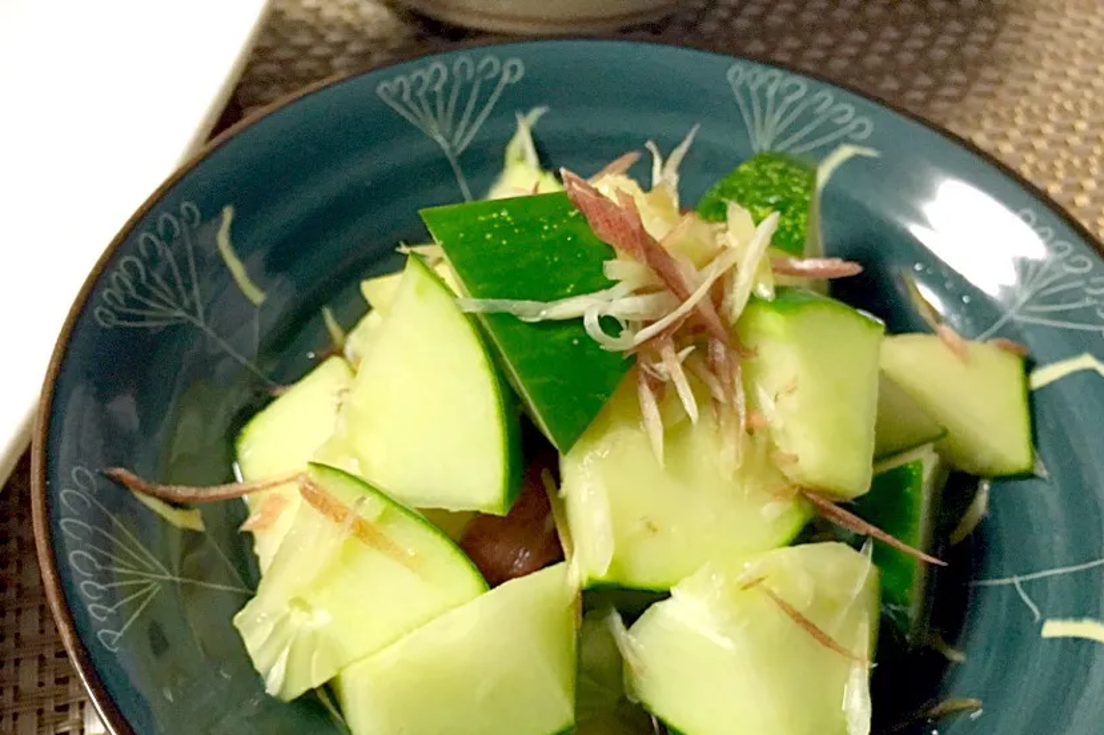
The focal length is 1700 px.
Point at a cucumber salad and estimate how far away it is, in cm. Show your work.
Position in the image: (621, 486)
Opposite edges: (128, 480), (1027, 420)
Span in pixels = sqrt((1027 - 128)^2 + (480 - 420)^2) = 901 px
Physical span ≈ 11.5 cm
Depth = focal length * physical span / span in pixels = 1700 * 11.5 / 901 = 21.7 cm
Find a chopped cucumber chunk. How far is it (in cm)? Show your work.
Position in the image: (434, 406)
Opposite edges: (410, 257), (461, 510)
Span in pixels = sqrt((461 - 410)^2 + (510 - 257)^2) = 258 px
Physical span ≈ 3.3 cm
Depth = focal length * physical span / span in pixels = 1700 * 3.3 / 258 = 21.7 cm
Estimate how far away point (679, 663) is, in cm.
20.9
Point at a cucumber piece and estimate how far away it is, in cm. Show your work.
Position in the image: (537, 273)
Opposite edges: (494, 201), (585, 428)
Span in pixels = sqrt((585 - 494)^2 + (428 - 201)^2) = 245 px
Physical span ≈ 3.1 cm
Depth = focal length * physical span / span in pixels = 1700 * 3.1 / 245 = 21.5 cm
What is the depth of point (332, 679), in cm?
21.2
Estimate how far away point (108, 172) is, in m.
0.266
